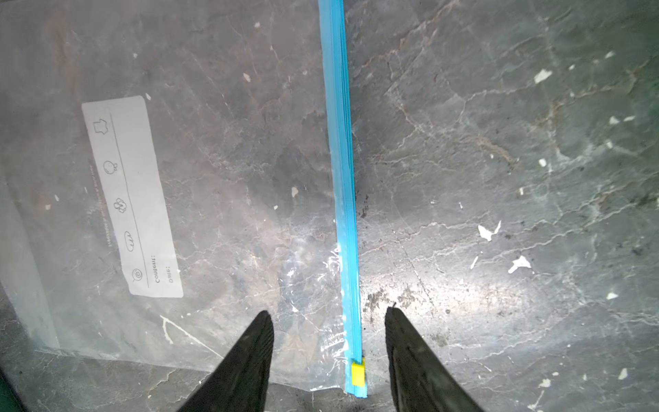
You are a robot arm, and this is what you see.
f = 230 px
Q: How far to go forward till I'm level with the blue zipper track near [351, 301]? Measure in cm. Roughly is fine. Say it as you would aloud.
A: Four centimetres
Q: Is the gripper pointing at the blue zipper track near [351, 301] tightly enough, meaning within 2 centimetres? Write 1 for yes and 0 for no.
A: 0
